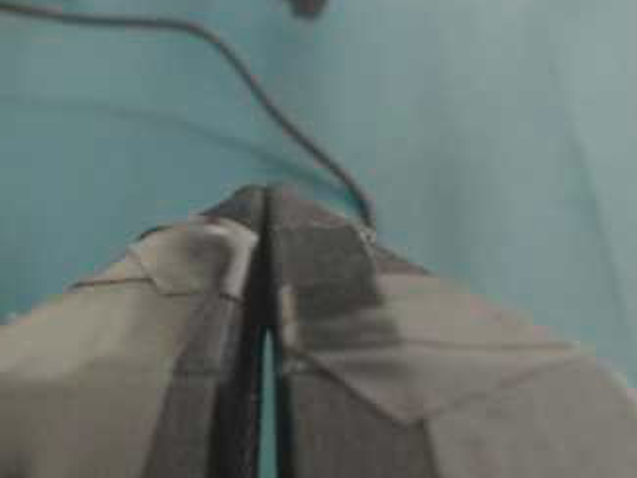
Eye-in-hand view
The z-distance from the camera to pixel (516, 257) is 565mm.
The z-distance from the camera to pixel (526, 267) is 562mm.
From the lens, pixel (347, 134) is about 614mm away.
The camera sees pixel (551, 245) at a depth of 572mm.
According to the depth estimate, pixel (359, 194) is 582mm from the camera.
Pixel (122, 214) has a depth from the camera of 561mm.
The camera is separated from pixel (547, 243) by 573mm.
